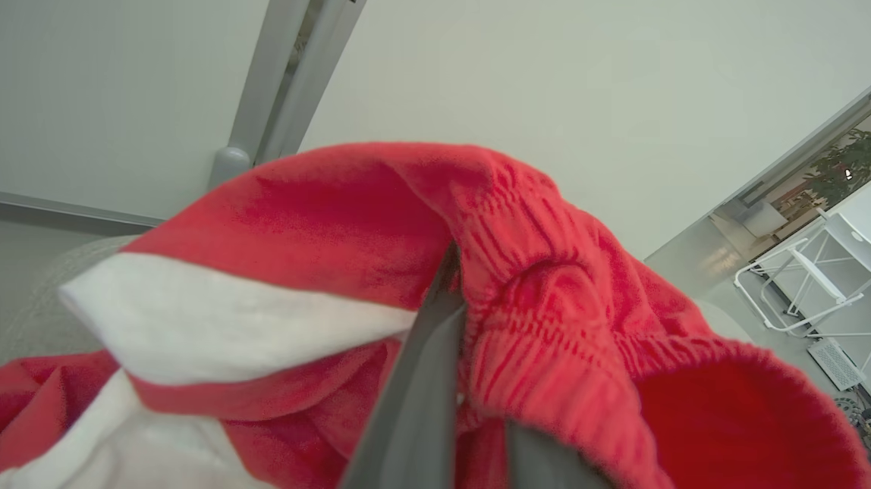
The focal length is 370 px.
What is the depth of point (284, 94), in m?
0.426
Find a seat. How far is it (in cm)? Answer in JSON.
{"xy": [834, 228], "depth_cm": 207.4}
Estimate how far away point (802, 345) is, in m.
2.084
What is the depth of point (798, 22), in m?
0.544
